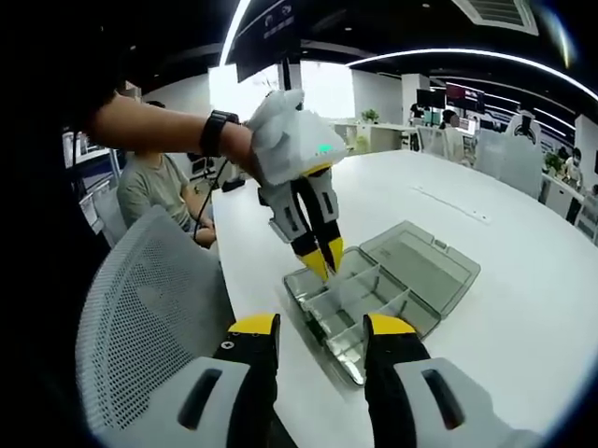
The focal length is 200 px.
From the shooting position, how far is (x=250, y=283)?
0.296 meters

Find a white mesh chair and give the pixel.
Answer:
(149, 308)

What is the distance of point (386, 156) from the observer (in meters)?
0.981

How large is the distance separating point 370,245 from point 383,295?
79 mm

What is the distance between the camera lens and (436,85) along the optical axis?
3.911 m

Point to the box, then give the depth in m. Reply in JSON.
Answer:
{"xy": [360, 308], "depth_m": 0.242}

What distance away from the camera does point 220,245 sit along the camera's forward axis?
39.4 cm

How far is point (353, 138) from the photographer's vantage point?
4.263m

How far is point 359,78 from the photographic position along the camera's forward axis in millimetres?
4291

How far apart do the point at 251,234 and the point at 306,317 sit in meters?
0.266

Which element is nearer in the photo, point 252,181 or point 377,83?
point 252,181

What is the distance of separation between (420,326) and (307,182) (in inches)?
8.28

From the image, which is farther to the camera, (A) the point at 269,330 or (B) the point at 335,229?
(B) the point at 335,229

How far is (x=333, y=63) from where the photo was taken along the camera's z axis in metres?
3.868

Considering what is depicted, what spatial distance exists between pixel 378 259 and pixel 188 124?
31.4 cm

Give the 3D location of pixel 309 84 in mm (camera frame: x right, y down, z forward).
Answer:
(-116, -3601, 3979)

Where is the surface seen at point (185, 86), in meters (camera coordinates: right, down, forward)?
(-2.720, -3.000, 2.659)

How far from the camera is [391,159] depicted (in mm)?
928

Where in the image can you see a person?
(154, 191)

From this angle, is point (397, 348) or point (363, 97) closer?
point (397, 348)
